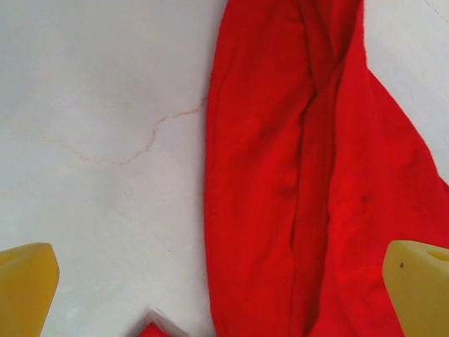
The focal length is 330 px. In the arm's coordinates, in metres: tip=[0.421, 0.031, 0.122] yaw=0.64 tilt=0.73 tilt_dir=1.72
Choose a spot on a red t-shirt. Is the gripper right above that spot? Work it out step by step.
Red t-shirt: at (296, 171)
Where the gripper would land: (149, 228)
Gap right in the picture ≈ 0.099 m
Gap up in the picture ≈ 0.034 m
Picture right, in the arm's axes = (cos(yaw), sin(yaw)) = (cos(0.64), sin(0.64)) = (0.802, 0.597)
Picture up, in the arm's axes = (-sin(yaw), cos(yaw)) = (-0.597, 0.802)
Move = gap right × picture right + gap up × picture up = 0.099 × (0.802, 0.597) + 0.034 × (-0.597, 0.802) = (0.059, 0.086) m
Target = tip + move = (0.421, 0.031) + (0.059, 0.086) = (0.480, 0.117) m
Length of the move = √(0.059² + 0.086²) = 0.104 m
Lined up (within 0.02 m)? 0.104 ≥ 0.02, so no
